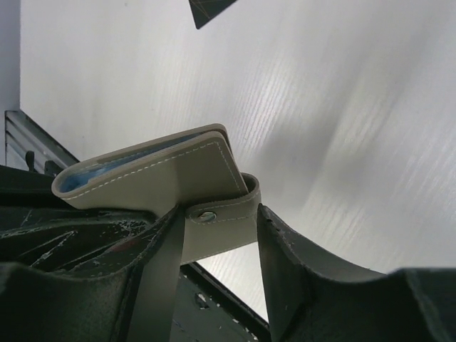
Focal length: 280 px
The lateral move that lines the hand up with the card holder seen at (187, 167) is 1.3 cm left.
In camera coordinates, the card holder seen at (187, 167) has a depth of 11.7 cm.
